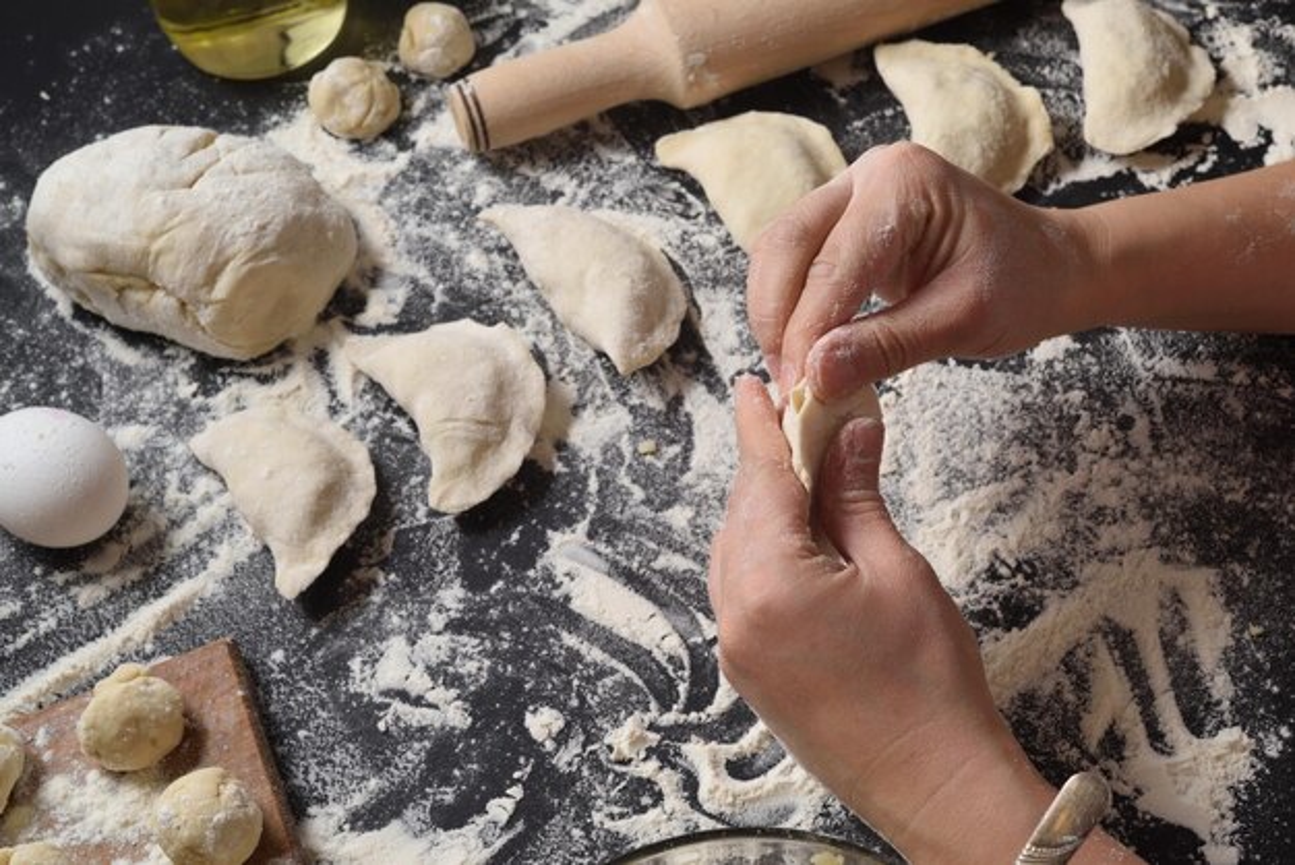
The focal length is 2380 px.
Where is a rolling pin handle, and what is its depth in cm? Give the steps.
Pixel: (561, 85)
Endpoints: (456, 121), (665, 56)
Apparent size = sqrt((665 - 456)^2 + (121 - 56)^2) = 219 px
True size ≈ 9.9 cm
Depth = focal length * true size / apparent size = 2380 * 9.9 / 219 = 107.6 cm
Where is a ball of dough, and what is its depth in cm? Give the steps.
Pixel: (193, 239)
Endpoints: (32, 205), (350, 263)
Apparent size = sqrt((350 - 32)^2 + (263 - 205)^2) = 323 px
True size ≈ 14.0 cm
Depth = focal length * true size / apparent size = 2380 * 14.0 / 323 = 103.2 cm
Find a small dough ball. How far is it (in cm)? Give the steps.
Pixel: (131, 721)
Endpoints: (87, 756), (170, 685)
Apparent size = sqrt((170 - 87)^2 + (756 - 685)^2) = 109 px
True size ≈ 4.3 cm
Depth = focal length * true size / apparent size = 2380 * 4.3 / 109 = 93.9 cm
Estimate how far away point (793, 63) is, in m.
1.101
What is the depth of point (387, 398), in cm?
104.4
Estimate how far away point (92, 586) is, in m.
1.010
